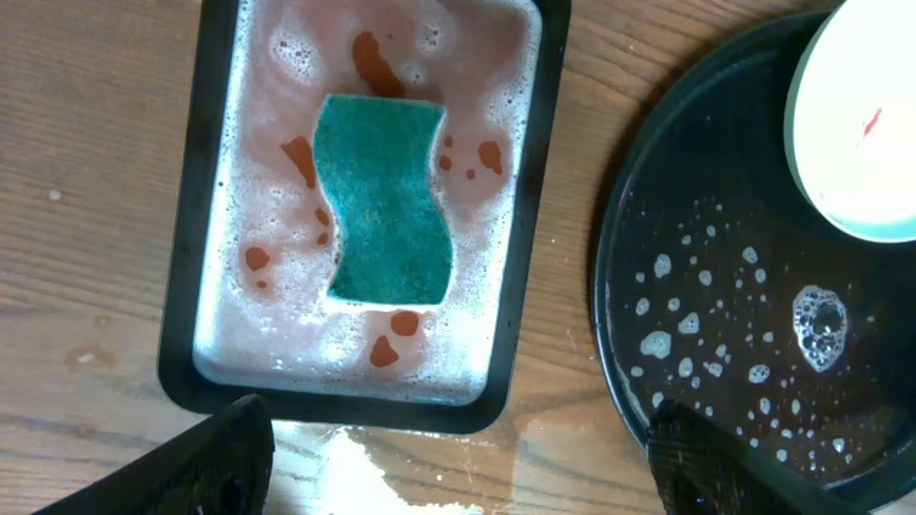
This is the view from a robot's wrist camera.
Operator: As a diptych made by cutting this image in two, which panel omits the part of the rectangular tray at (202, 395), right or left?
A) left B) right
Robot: B) right
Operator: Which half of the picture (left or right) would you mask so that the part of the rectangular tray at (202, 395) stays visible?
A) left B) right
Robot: B) right
